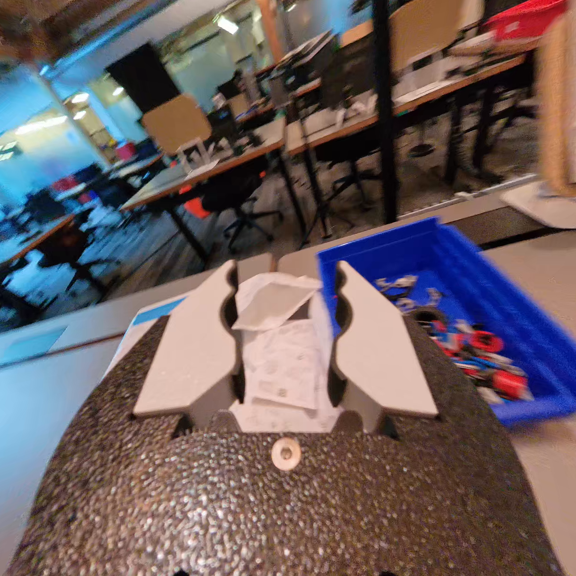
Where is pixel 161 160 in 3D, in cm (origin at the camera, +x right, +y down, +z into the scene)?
(-200.8, -202.3, 384.7)

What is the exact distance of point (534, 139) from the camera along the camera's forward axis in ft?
6.23

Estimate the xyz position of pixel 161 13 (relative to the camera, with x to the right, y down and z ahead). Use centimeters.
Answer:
(-232.4, -504.9, 445.2)

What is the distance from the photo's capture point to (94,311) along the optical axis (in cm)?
76.7

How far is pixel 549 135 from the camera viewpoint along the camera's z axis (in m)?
0.33

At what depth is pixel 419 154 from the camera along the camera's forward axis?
93.36 inches

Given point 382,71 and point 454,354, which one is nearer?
point 454,354

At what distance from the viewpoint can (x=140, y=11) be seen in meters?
4.43

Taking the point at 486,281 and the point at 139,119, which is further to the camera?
the point at 139,119

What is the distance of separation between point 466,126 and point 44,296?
17.217ft

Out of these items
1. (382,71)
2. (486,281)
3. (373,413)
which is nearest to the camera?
(373,413)

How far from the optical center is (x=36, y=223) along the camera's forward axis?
115.80 inches

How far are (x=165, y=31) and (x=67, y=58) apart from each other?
6.969ft

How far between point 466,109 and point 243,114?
8.547 ft

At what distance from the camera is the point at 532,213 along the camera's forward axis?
463mm

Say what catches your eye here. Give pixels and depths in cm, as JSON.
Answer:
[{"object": "blue bin", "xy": [526, 314], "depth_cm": 25.9}]

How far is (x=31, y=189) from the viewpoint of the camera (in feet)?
15.76

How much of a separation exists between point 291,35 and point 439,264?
19.163ft
